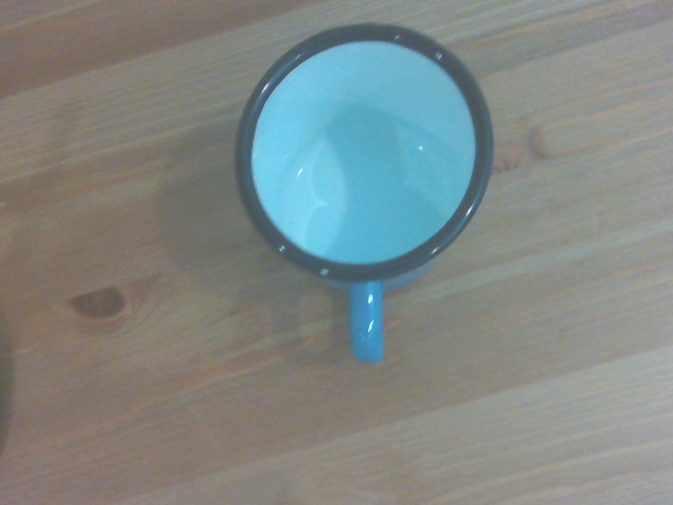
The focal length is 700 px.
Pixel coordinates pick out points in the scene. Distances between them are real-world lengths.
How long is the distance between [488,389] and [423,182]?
95mm

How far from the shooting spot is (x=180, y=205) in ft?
1.087

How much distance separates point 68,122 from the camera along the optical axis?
344 millimetres

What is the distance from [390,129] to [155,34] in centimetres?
13.0

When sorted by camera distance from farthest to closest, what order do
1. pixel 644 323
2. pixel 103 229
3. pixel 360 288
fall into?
pixel 103 229
pixel 644 323
pixel 360 288

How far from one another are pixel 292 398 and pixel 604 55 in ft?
0.690

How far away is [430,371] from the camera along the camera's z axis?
1.012ft

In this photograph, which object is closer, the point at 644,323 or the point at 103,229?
the point at 644,323

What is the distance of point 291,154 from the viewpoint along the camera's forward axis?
31.1 centimetres

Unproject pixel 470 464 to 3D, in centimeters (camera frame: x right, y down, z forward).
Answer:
(5.7, 9.0, 30.0)

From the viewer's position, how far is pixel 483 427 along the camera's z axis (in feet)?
0.992

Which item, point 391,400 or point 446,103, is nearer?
point 446,103

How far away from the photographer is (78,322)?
32.4cm

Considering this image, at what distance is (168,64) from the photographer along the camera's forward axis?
1.134 ft

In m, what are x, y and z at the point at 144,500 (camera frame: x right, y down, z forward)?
(-0.084, 0.109, 0.307)

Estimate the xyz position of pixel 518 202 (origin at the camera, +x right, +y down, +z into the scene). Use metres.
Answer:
(0.081, -0.022, 0.319)

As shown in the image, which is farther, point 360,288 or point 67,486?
point 67,486

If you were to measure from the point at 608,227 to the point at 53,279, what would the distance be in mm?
252

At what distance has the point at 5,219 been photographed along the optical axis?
337 mm

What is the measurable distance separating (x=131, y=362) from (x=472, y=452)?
156 mm

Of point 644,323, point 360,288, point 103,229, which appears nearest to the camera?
point 360,288

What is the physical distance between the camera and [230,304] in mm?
321

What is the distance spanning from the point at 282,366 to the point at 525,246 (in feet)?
0.395
